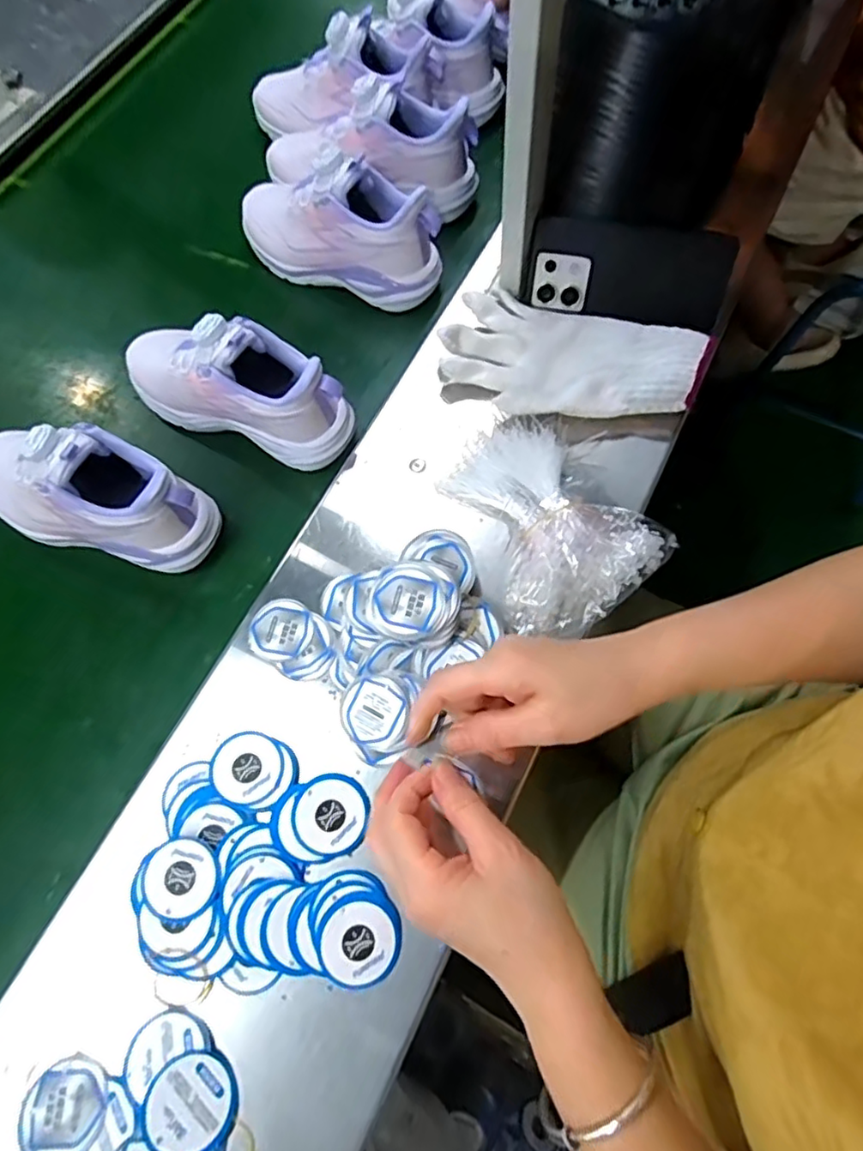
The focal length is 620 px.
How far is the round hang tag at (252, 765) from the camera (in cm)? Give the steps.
Edges: (210, 766), (294, 766)
Physical size ≈ 5.7 cm
Apparent size = 294 - 210 = 84 px
Distance = focal length · physical size / apparent size = 620 · 5.7 / 84 = 42.1 cm
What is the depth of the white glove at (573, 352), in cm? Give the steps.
Edges: (438, 337), (690, 392)
Physical size ≈ 21.4 cm
Apparent size = √((690 - 438)² + (392 - 337)²) = 258 px
Distance = focal length · physical size / apparent size = 620 · 21.4 / 258 = 51.4 cm
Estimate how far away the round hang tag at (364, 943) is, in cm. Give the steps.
Edges: (359, 898), (359, 989)
Physical size ≈ 5.6 cm
Apparent size = 989 - 898 = 91 px
Distance = focal length · physical size / apparent size = 620 · 5.6 / 91 = 38.2 cm
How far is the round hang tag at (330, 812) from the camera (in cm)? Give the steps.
Edges: (280, 829), (365, 829)
Physical size ≈ 5.7 cm
Apparent size = 365 - 280 = 85 px
Distance = focal length · physical size / apparent size = 620 · 5.7 / 85 = 41.6 cm
